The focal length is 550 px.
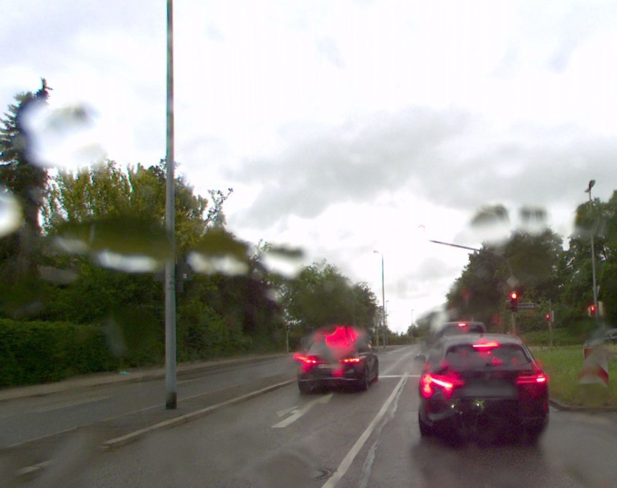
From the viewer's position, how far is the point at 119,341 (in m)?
27.5

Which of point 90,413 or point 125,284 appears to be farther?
point 125,284

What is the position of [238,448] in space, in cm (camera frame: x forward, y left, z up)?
(772, 91, -280)

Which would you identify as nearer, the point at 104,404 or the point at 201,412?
the point at 201,412

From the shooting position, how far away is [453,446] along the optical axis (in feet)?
22.2

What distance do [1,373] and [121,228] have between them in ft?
34.8

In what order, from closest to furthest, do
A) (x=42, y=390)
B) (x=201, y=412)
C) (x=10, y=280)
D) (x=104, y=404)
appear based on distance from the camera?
(x=201, y=412), (x=104, y=404), (x=42, y=390), (x=10, y=280)

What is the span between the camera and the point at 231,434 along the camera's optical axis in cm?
874

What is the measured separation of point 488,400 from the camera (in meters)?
6.81

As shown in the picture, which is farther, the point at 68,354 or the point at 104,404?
the point at 68,354

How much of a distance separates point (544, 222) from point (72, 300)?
48.8 m

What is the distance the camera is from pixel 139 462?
283 inches

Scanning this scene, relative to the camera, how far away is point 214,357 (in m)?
37.7

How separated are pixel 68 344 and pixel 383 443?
65.3 ft

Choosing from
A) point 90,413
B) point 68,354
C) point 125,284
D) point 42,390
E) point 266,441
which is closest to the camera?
point 266,441

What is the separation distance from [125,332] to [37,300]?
438 cm

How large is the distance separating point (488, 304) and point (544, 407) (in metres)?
68.1

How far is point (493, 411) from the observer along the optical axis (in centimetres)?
674

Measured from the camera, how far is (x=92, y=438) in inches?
333

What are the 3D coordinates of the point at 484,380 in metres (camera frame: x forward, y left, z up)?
(6.86, -2.35, -1.76)

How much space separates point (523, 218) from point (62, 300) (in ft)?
161

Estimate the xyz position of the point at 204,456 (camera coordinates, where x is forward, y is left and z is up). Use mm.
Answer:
(7290, 1270, -2724)

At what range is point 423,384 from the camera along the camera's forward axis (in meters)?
7.05
